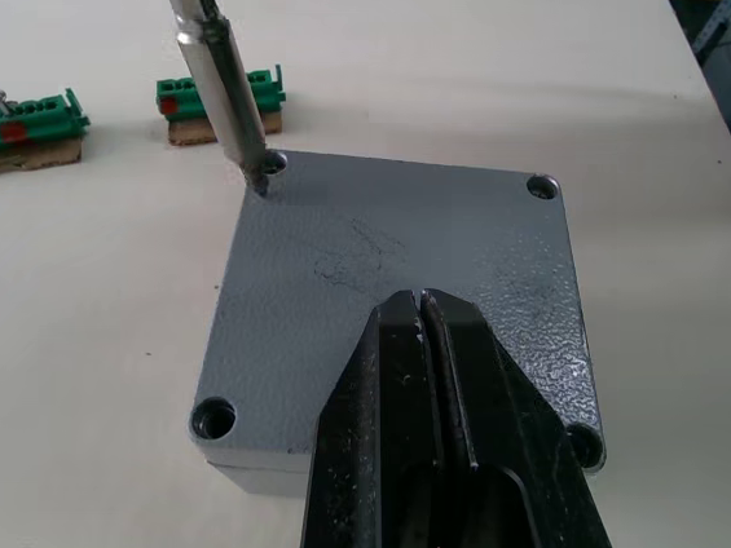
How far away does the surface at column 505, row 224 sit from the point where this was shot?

11.7 centimetres

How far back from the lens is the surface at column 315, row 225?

11.2 centimetres

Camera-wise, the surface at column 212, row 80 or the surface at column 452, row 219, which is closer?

the surface at column 212, row 80

